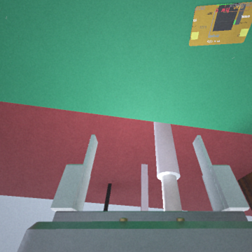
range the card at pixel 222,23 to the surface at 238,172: 2656 millimetres.
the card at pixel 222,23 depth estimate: 165 millimetres.
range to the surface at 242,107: 283 millimetres.
